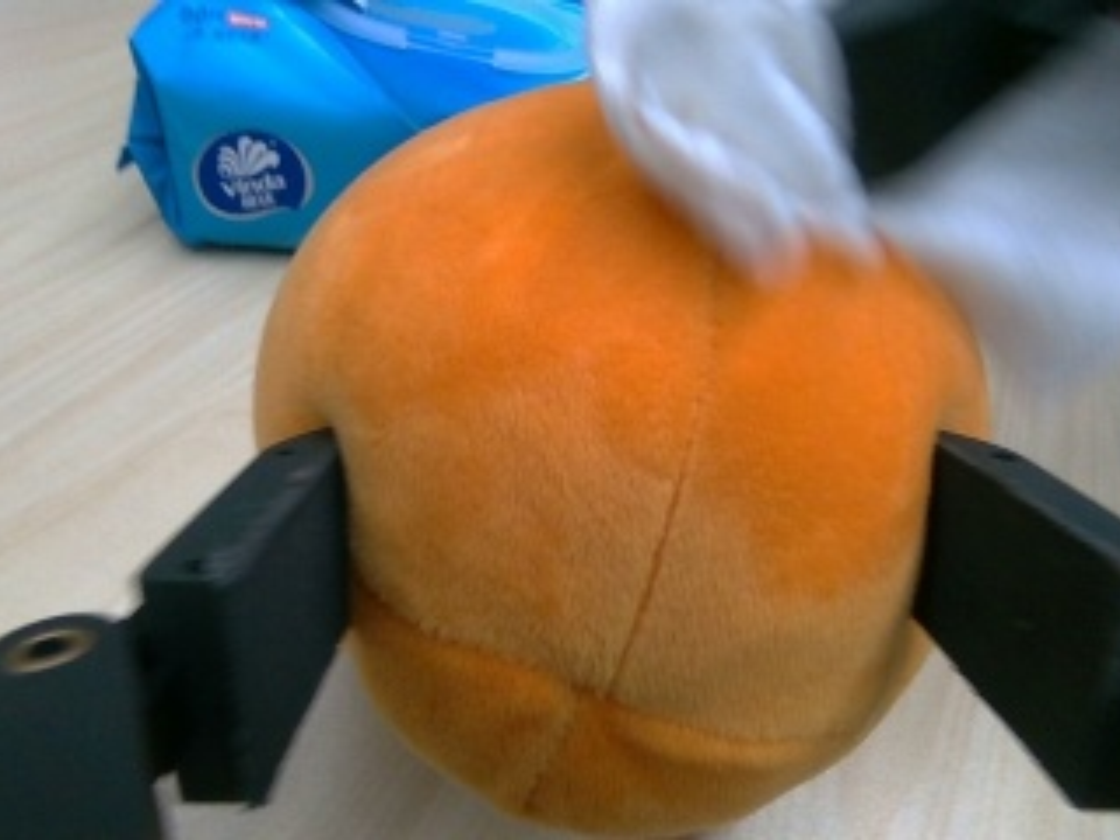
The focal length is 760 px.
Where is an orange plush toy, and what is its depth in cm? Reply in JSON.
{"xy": [638, 411], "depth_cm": 8.4}
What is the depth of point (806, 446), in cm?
8.5
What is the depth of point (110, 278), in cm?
24.6
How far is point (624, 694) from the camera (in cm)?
7.8
